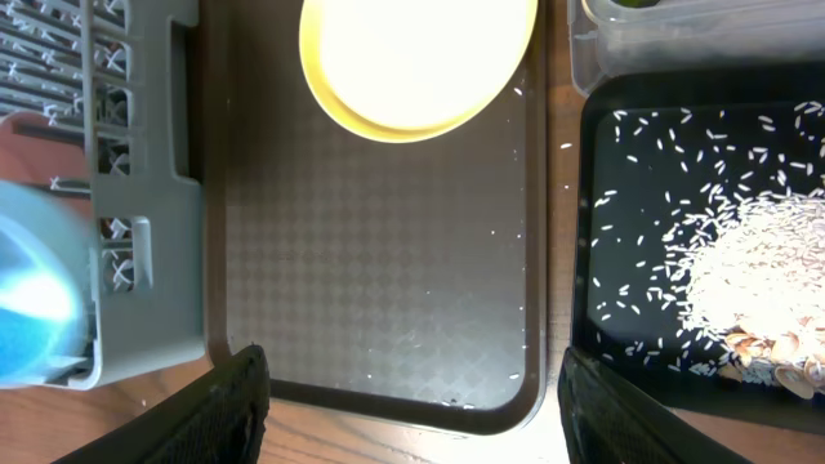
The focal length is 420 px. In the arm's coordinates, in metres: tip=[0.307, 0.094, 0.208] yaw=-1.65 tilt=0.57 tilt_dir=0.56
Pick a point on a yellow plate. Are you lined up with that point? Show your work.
Yellow plate: at (393, 117)
Going straight down, the gripper lands at: (519, 285)
Error right in the image ≈ -0.094 m
Error up in the image ≈ 0.127 m
Image right, in the arm's axes = (cos(yaw), sin(yaw)) = (cos(-1.65), sin(-1.65)) = (-0.079, -0.997)
Image up, in the arm's axes = (-sin(yaw), cos(yaw)) = (0.997, -0.079)
Move = error right × image right + error up × image up = -0.094 × (-0.079, -0.997) + 0.127 × (0.997, -0.079) = (0.134, 0.084) m
Goal = tip + move = (0.307, 0.094) + (0.134, 0.084) = (0.441, 0.178) m
Length of the move = √(0.134² + 0.084²) = 0.158 m
Lined up (within 0.02 m)? 0.158 ≥ 0.02, so no
